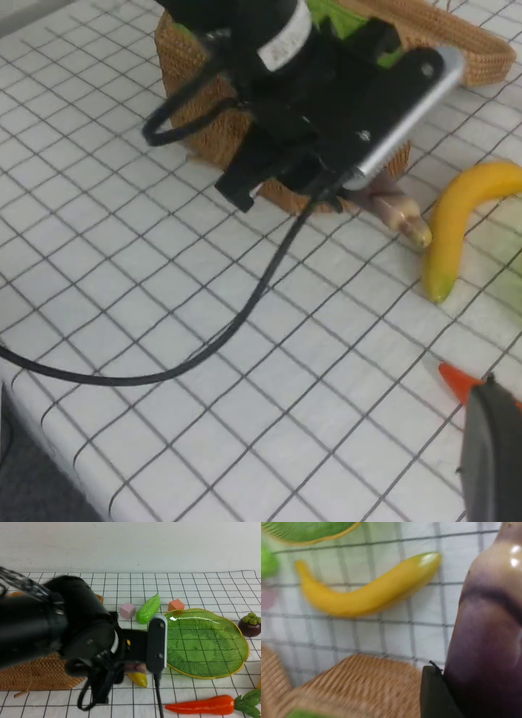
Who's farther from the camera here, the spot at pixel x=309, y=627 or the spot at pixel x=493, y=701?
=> the spot at pixel x=309, y=627
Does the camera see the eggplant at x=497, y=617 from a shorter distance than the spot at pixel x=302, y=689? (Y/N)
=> Y
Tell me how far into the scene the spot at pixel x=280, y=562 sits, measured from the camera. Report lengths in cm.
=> about 33.3 centimetres
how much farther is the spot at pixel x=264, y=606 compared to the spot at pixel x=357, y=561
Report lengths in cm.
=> about 6.1 centimetres
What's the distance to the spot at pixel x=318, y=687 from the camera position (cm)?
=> about 22.6 centimetres
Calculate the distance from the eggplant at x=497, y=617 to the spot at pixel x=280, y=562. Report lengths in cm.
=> about 32.2 centimetres
